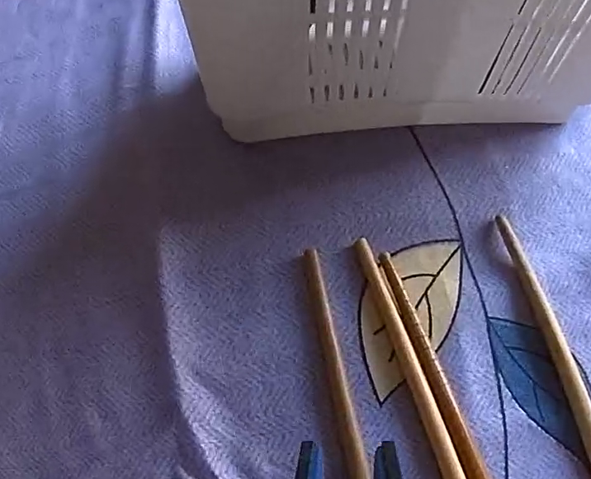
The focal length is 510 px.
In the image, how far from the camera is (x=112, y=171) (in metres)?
0.17

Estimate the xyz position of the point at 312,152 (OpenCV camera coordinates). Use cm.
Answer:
(0.5, -2.9, 17.0)

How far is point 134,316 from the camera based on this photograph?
5.94 inches

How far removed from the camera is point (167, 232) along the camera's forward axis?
0.529 feet

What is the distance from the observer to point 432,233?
0.16 meters

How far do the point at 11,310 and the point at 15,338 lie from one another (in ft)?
0.03

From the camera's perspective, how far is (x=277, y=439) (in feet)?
0.45

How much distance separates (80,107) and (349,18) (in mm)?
117

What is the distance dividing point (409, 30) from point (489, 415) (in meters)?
0.11

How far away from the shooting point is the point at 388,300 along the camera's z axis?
14.7cm

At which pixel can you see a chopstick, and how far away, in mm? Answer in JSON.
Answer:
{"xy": [338, 373], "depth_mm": 140}

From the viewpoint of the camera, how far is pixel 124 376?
0.14 metres

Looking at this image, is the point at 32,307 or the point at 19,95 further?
the point at 19,95

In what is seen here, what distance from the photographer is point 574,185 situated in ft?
0.54

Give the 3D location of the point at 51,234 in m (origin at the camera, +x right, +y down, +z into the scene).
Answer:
(-0.085, -0.005, 0.163)

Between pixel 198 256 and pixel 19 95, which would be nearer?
pixel 198 256

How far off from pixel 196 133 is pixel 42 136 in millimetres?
64

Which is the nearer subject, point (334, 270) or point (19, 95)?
point (334, 270)
